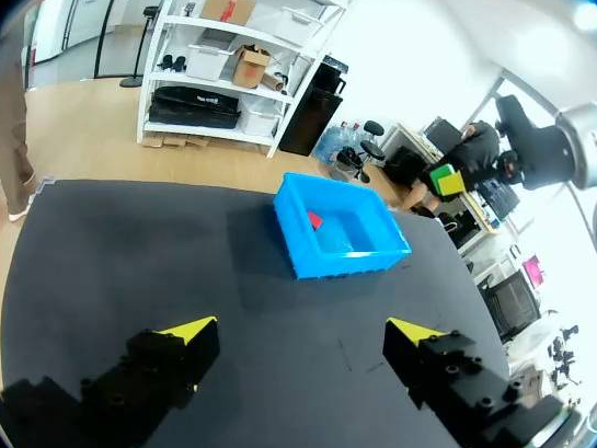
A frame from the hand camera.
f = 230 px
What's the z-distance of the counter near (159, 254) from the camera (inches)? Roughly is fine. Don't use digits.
ten inches

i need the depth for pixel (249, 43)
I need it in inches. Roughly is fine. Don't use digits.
fifty-three inches

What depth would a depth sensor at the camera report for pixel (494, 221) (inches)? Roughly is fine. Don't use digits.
seventy-five inches

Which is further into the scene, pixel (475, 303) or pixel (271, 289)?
pixel (475, 303)

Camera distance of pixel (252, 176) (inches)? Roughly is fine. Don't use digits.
sixty-five inches

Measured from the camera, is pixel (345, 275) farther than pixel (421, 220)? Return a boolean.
false

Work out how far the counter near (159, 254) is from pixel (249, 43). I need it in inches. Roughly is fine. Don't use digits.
seventy-one inches

